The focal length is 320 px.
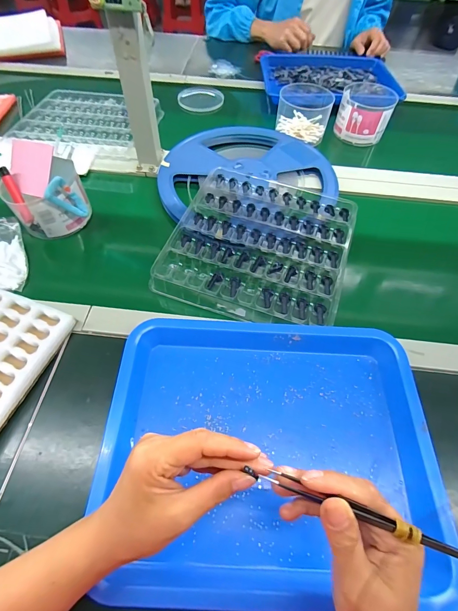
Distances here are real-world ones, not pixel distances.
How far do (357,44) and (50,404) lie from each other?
46.95 inches

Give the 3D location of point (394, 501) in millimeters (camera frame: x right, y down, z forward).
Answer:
(169, 200, 323)

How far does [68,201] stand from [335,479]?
1.624 ft

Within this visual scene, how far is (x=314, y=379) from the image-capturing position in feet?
1.263

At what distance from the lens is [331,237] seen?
0.486m

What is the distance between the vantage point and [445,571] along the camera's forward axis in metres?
0.269

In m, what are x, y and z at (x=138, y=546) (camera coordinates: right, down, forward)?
(-0.062, 0.165, 0.218)

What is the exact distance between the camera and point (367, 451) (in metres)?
0.344

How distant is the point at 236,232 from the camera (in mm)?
485

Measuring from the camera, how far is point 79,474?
0.328m

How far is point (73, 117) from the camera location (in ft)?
2.216

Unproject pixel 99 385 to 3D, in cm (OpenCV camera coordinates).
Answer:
(-15.4, 9.6, 37.7)

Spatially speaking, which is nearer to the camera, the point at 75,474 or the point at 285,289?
the point at 75,474

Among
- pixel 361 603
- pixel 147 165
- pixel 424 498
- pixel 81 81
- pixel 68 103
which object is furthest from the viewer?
pixel 81 81

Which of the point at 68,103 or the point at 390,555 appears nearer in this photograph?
the point at 390,555

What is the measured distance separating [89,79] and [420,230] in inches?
38.09

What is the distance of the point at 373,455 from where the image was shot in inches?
13.52

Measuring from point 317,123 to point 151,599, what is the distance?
808 mm

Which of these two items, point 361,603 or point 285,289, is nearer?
point 361,603

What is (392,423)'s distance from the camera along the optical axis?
35.6cm

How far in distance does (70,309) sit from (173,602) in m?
0.332

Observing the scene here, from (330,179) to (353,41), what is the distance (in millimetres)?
680

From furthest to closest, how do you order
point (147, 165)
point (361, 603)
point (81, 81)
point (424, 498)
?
point (81, 81), point (147, 165), point (424, 498), point (361, 603)
